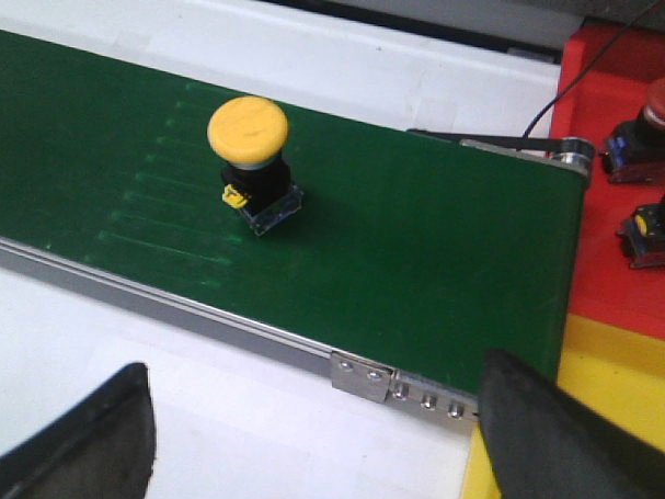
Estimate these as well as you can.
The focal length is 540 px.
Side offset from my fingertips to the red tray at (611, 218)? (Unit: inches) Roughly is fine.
8 right

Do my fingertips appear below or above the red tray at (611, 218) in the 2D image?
below

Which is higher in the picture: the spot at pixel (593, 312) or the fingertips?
the spot at pixel (593, 312)

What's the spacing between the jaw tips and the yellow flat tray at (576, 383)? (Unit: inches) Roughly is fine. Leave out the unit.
11

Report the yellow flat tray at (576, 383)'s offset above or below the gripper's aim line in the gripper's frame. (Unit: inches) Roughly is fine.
5 down

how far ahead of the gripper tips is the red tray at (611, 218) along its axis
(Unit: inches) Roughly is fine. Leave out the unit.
11

